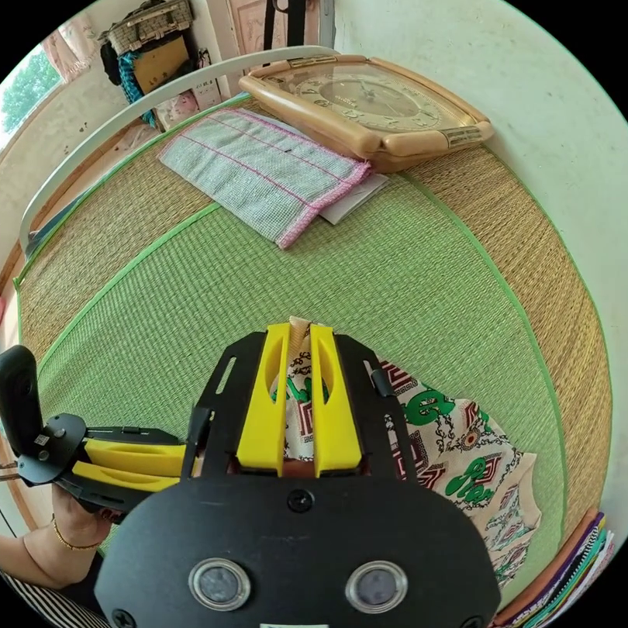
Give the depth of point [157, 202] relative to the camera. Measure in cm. About 29.8 centimeters.
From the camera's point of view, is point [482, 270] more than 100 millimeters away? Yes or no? Yes.
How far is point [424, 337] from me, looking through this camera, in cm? About 23.3 centimeters.
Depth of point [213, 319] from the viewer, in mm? About 244 millimeters.
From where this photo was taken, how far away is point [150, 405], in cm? About 21.7 centimeters.
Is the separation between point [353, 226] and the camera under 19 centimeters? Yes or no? No.
